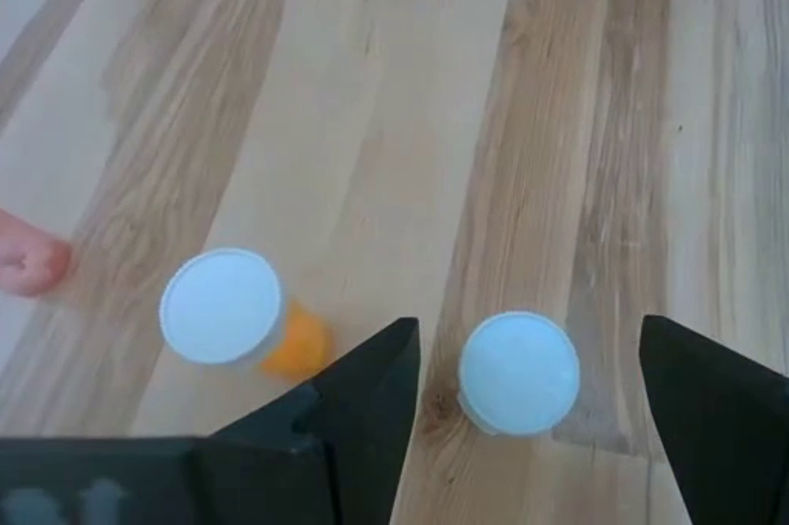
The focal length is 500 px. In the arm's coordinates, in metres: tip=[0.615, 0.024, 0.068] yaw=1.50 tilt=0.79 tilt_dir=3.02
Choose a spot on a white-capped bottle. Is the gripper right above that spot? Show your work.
White-capped bottle: at (520, 373)
Where the gripper would land: (513, 335)
Gap right in the image ≈ 0.001 m
Gap up in the image ≈ -0.008 m
Image right, in the arm's axes = (cos(yaw), sin(yaw)) = (cos(1.50), sin(1.50)) = (0.071, 0.997)
Image up, in the arm's axes = (-sin(yaw), cos(yaw)) = (-0.997, 0.071)
Move = gap right * image right + gap up * image up = 0.001 * (0.071, 0.997) + (-0.008) * (-0.997, 0.071) = (0.008, 0.000) m
Goal = tip + move = (0.615, 0.024) + (0.008, 0.000) = (0.623, 0.024) m
Length of the move = sqrt(0.008^2 + 0.000^2) = 0.008 m
Lined up (within 0.02 m)? 0.008 < 0.02, so yes
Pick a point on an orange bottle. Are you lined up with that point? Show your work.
Orange bottle: at (228, 313)
Where the gripper would land: (513, 335)
Gap right in the image ≈ -0.062 m
Gap up in the image ≈ 0.004 m
Image right, in the arm's axes = (cos(yaw), sin(yaw)) = (cos(1.50), sin(1.50)) = (0.071, 0.997)
Image up, in the arm's axes = (-sin(yaw), cos(yaw)) = (-0.997, 0.071)
Move = gap right * image right + gap up * image up = -0.062 * (0.071, 0.997) + 0.004 * (-0.997, 0.071) = (-0.008, -0.062) m
Goal = tip + move = (0.615, 0.024) + (-0.008, -0.062) = (0.607, -0.038) m
Length of the move = sqrt((-0.008)^2 + (-0.062)^2) = 0.063 m
Lined up (within 0.02 m)? 0.063 >= 0.02, so no
